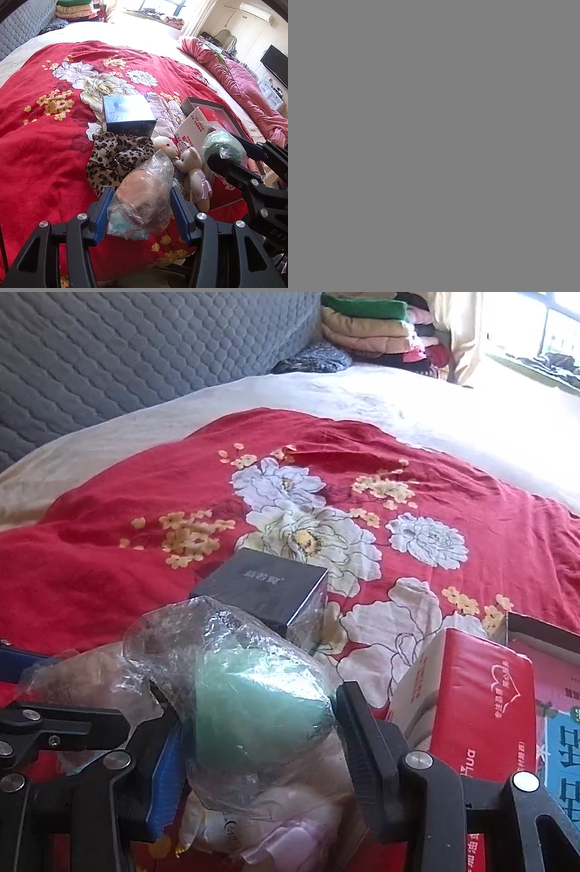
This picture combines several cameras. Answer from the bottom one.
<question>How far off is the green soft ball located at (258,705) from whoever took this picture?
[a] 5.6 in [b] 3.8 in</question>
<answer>[b]</answer>
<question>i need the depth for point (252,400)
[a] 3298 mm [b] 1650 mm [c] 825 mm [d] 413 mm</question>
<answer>[c]</answer>
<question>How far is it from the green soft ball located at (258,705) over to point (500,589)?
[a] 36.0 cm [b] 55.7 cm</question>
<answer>[a]</answer>
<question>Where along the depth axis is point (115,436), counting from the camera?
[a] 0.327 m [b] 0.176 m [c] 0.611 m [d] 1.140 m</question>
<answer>[c]</answer>
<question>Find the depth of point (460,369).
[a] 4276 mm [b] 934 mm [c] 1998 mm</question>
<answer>[c]</answer>
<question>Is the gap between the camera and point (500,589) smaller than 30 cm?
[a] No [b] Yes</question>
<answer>[a]</answer>
